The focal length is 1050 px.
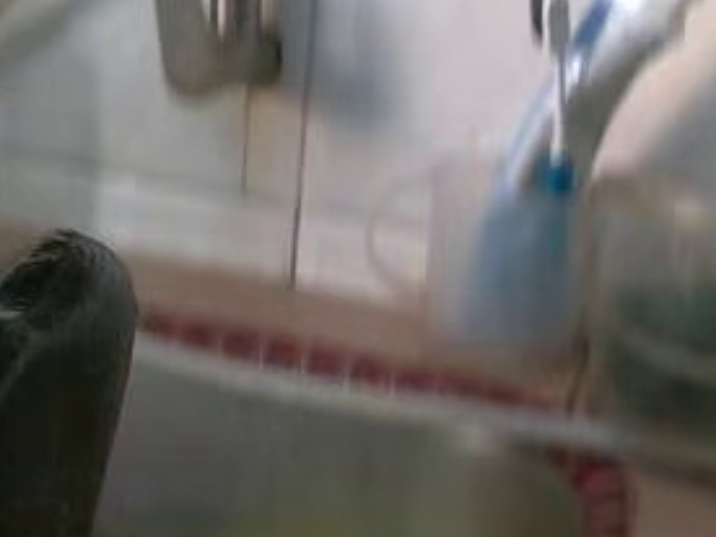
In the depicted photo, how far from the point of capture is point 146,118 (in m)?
0.52

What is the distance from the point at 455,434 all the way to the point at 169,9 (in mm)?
204

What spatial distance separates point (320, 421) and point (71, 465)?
35.0 centimetres

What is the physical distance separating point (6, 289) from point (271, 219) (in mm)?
432

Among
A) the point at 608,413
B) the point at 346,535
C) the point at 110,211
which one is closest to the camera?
the point at 608,413

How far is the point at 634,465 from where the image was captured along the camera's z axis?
0.37m

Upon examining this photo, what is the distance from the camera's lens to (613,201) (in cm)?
37.7

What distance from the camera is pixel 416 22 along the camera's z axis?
462 millimetres

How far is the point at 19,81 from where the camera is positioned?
1.757ft

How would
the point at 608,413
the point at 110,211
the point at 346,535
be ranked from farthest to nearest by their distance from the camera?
1. the point at 110,211
2. the point at 346,535
3. the point at 608,413

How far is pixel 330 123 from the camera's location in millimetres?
490

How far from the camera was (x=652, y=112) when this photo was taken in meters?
0.44

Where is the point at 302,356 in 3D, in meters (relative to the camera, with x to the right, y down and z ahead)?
(-0.023, 0.037, 0.445)

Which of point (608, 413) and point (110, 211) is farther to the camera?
point (110, 211)

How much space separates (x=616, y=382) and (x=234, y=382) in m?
0.16

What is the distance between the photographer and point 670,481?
0.37 m

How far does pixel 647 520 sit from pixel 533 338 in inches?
3.92

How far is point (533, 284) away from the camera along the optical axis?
1.361 feet

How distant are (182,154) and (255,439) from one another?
15.6 centimetres

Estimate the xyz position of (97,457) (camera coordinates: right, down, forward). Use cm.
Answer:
(-2.3, 1.6, 9.2)

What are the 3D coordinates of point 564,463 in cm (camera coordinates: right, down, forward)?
(7.6, 7.1, 38.0)
